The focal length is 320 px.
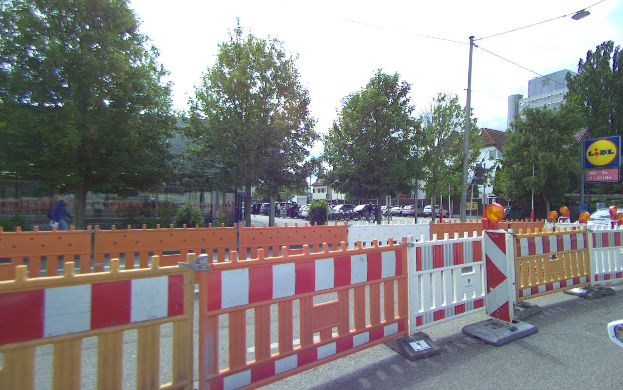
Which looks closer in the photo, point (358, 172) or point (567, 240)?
point (567, 240)

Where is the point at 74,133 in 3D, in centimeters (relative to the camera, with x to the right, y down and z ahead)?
(-701, -181, 935)

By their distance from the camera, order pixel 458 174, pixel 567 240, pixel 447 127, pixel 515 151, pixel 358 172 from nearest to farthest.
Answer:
pixel 567 240 → pixel 358 172 → pixel 447 127 → pixel 458 174 → pixel 515 151

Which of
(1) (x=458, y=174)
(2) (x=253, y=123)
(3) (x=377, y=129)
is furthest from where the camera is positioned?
(1) (x=458, y=174)

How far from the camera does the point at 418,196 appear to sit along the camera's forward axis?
47.6m

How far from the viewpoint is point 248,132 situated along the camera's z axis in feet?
39.1

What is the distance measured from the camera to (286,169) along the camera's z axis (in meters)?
13.9

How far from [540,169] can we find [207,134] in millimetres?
28500

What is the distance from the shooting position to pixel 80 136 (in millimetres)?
10917

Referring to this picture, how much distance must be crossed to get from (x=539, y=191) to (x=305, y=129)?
92.2ft

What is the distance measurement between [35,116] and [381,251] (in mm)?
11776

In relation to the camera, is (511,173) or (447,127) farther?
(511,173)

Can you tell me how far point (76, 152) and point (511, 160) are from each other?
33.8m

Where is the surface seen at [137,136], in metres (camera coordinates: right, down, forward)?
(-6.25, -2.04, 11.29)

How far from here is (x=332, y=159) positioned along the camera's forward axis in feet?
56.8

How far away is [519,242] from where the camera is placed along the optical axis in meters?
4.59

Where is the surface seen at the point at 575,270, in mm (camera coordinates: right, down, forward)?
(4342, 1165, 5295)

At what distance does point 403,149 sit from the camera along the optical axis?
17276 mm

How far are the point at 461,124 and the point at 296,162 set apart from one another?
10658 mm

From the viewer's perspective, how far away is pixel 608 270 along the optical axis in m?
5.83

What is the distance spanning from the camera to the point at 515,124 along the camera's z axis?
3146 cm

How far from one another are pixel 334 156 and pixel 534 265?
13705 mm

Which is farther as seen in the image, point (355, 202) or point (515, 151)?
point (355, 202)
